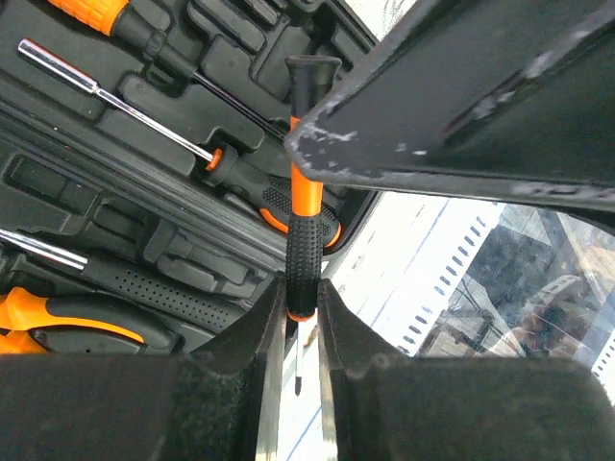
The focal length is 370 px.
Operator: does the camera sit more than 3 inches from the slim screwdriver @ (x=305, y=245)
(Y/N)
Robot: Y.
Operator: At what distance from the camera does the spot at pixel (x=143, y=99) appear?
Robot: 19.6 centimeters.
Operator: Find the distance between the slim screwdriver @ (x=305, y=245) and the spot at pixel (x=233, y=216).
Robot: 10.7 centimeters.
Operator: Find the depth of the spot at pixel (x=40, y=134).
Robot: 17.4 centimeters.
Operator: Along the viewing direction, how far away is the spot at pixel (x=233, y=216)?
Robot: 22.5 centimeters.
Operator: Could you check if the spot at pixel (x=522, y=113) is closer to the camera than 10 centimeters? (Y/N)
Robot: Y.
